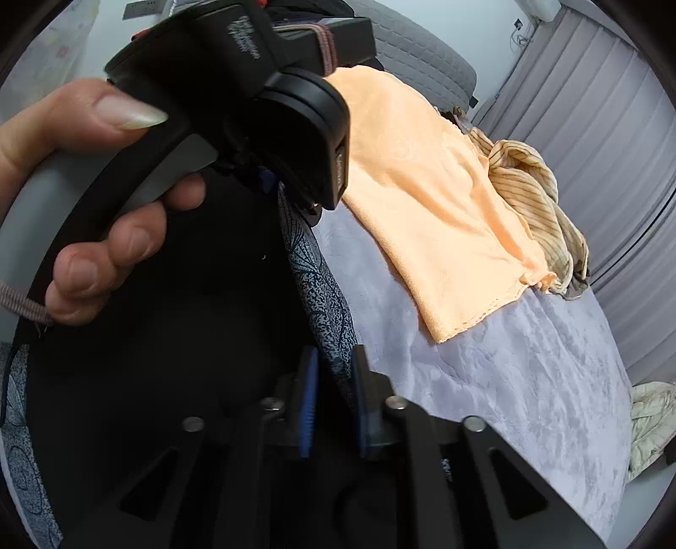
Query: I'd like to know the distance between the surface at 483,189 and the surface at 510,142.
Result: 31.9 centimetres
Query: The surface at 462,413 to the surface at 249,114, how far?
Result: 27.2 centimetres
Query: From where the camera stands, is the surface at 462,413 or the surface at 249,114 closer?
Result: the surface at 249,114
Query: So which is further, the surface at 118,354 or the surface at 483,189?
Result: the surface at 483,189
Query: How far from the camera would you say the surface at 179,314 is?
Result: 15.9 centimetres
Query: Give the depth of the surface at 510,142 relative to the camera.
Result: 52.9 centimetres
